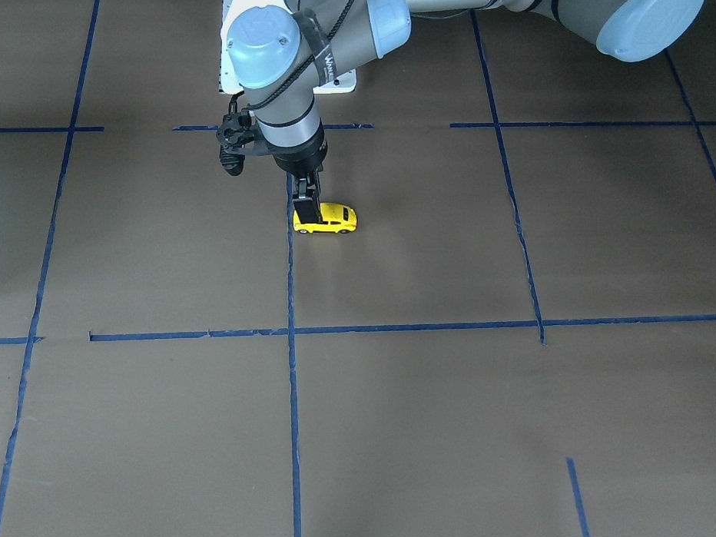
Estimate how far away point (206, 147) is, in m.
0.96
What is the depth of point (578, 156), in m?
1.00
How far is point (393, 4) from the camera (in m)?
0.55
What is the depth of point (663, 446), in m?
0.78
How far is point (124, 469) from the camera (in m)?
0.74
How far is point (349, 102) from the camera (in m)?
1.02
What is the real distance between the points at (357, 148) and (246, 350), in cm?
42.4
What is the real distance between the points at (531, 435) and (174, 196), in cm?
69.4
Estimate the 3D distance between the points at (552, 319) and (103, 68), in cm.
94.0
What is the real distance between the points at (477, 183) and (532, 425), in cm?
42.6
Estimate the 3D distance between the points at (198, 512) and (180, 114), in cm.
68.7
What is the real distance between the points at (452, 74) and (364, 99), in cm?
19.3
